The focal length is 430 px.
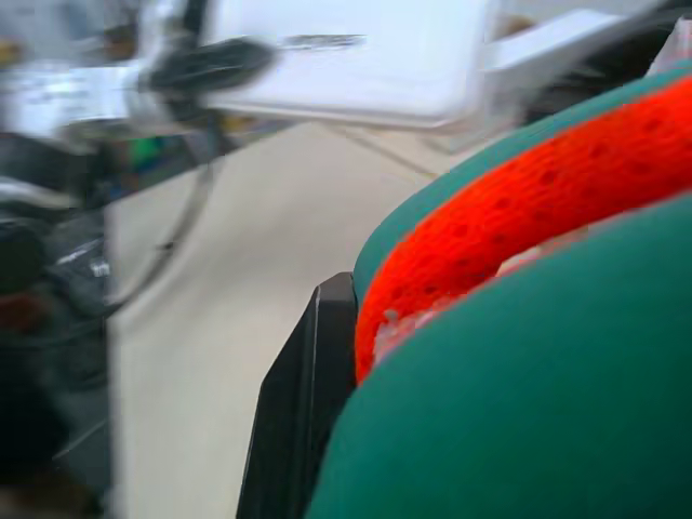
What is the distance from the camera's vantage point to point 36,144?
295 millimetres

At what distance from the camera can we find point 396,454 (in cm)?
5.3

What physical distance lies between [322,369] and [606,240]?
4.2 cm

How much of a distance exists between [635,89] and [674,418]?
4.5 cm

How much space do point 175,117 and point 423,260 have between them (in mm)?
259

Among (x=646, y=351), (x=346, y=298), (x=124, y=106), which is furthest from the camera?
(x=124, y=106)

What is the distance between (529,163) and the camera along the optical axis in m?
0.06

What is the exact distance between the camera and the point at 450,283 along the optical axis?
0.06 m

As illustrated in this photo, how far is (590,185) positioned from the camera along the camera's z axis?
60 millimetres

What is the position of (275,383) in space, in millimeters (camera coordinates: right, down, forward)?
(-10, 19, 66)

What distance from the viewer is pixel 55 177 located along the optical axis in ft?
1.00

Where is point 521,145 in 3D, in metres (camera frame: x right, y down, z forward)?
(0.026, -0.017, 0.062)

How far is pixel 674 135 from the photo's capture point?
5.8 centimetres

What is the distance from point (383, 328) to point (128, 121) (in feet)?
0.93

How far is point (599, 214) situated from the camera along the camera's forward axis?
6.2 centimetres

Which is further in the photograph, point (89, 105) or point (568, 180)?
point (89, 105)

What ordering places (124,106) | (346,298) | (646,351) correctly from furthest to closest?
(124,106), (346,298), (646,351)

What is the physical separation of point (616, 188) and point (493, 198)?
0.02 m

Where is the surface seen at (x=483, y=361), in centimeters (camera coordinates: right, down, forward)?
(1.8, 1.3, 5.3)

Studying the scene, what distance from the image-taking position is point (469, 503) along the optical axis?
1.95 inches

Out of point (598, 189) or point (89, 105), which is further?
point (89, 105)

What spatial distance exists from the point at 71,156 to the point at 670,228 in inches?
14.03

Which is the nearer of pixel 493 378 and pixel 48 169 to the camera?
pixel 493 378
